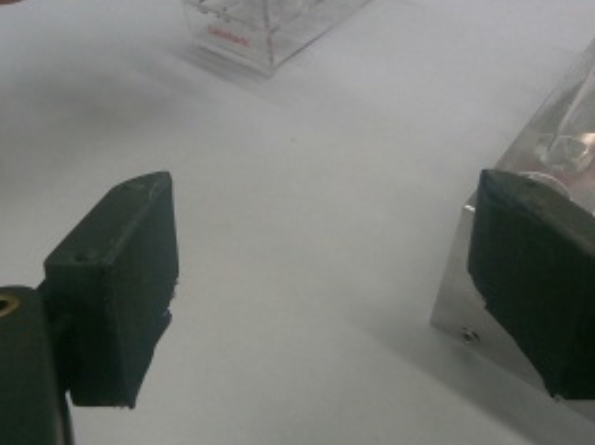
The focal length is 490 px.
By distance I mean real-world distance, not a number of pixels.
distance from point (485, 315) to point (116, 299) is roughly 5.7 in
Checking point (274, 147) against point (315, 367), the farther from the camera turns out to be point (274, 147).
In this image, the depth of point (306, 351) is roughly 7.9 in.
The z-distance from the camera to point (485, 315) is 7.1 in.
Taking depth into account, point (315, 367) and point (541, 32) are 11.5 in apart.
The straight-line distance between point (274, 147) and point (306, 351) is 4.9 in.
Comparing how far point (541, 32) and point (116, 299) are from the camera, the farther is point (541, 32).
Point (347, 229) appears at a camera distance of 9.5 in.
